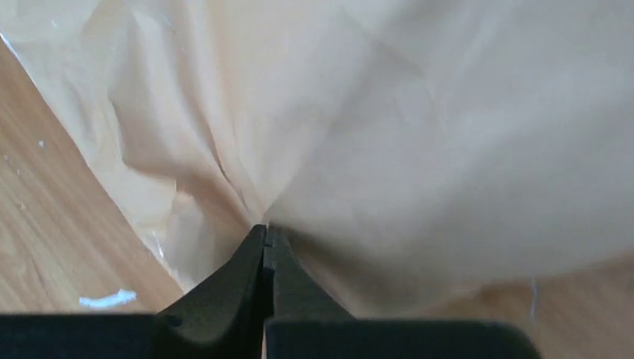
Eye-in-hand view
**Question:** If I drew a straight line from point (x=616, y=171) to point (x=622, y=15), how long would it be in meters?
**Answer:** About 0.034 meters.

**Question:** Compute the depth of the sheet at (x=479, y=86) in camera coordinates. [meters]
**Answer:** About 0.115 meters.

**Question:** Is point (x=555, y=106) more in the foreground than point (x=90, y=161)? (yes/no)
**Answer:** Yes.

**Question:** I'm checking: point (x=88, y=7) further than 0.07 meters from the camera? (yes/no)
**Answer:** Yes.

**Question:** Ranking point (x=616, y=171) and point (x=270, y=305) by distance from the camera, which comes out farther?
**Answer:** Point (x=616, y=171).

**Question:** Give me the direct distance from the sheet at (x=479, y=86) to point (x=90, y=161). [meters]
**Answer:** About 0.146 meters.

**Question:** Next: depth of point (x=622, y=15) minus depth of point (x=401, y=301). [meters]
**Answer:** About -0.033 meters.

